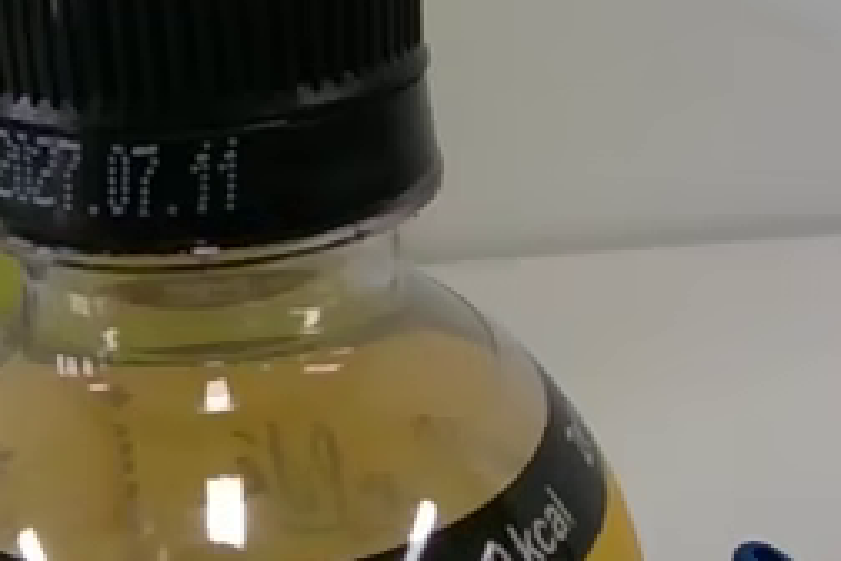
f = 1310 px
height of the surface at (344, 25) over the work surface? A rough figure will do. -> It's 20cm up.
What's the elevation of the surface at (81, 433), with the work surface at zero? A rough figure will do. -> It's 18cm up.
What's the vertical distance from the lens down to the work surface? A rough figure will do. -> It's 22cm up.
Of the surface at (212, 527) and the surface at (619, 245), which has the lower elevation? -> It's the surface at (619, 245).
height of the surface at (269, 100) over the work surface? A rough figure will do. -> It's 20cm up.
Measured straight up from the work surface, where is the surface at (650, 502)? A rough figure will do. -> It's 0cm up.
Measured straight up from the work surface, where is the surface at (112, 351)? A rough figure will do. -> It's 18cm up.
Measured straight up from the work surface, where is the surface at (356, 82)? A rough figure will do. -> It's 20cm up.
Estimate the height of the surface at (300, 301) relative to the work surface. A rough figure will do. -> Its height is 18cm.
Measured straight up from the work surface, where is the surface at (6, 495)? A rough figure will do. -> It's 17cm up.
